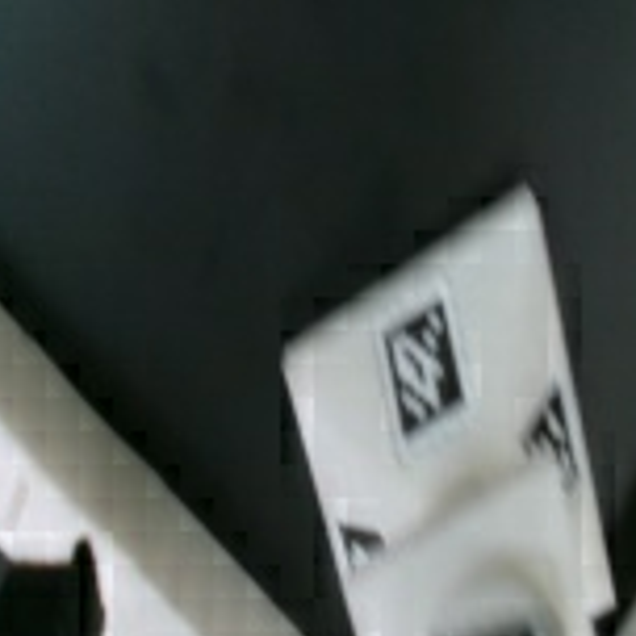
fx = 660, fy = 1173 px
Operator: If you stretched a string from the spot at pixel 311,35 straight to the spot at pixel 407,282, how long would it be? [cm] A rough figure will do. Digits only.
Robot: 5
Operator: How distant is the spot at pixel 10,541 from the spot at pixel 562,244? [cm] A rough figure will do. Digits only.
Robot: 18
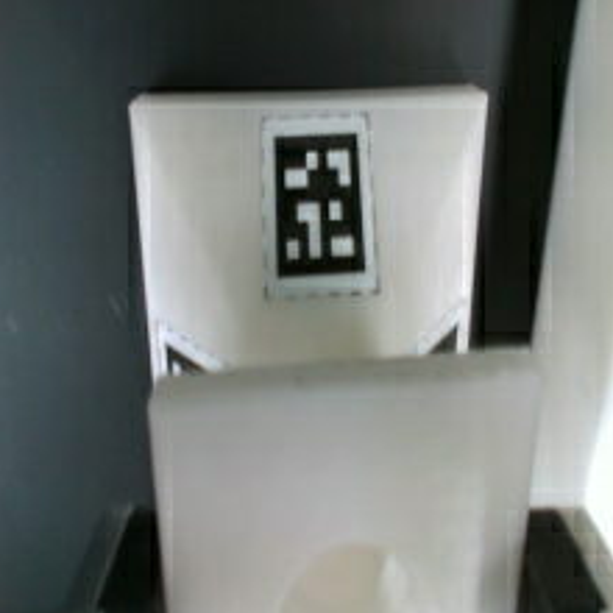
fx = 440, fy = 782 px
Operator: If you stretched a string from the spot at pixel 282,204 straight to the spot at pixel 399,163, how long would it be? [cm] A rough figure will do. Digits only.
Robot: 3
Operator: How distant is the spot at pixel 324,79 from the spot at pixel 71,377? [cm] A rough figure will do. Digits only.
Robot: 8
